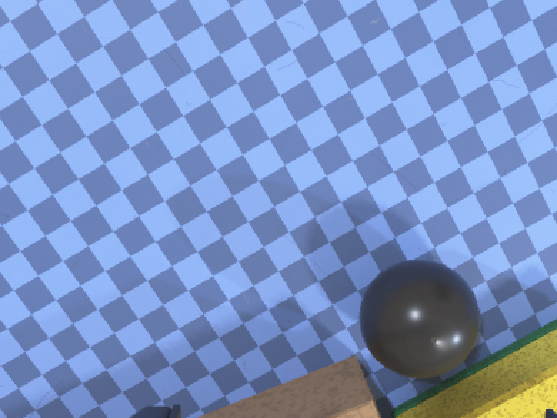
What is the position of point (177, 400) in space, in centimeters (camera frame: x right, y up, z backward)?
(-4.2, -7.9, -26.3)

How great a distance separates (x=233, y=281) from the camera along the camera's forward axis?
0.255 m

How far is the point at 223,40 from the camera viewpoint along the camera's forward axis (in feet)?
0.784

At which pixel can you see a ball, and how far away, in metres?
(419, 318), 0.215 metres

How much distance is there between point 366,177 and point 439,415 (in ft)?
0.316

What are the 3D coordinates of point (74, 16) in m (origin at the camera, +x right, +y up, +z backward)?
(-0.072, 0.068, -0.236)

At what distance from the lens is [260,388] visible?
263 mm

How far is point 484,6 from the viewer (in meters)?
0.239

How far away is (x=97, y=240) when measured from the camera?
25.1cm

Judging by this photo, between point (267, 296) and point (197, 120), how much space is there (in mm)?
73

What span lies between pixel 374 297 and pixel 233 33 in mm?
108

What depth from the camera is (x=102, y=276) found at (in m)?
0.253

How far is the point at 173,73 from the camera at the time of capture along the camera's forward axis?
0.241 meters

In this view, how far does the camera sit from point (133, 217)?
9.82 inches
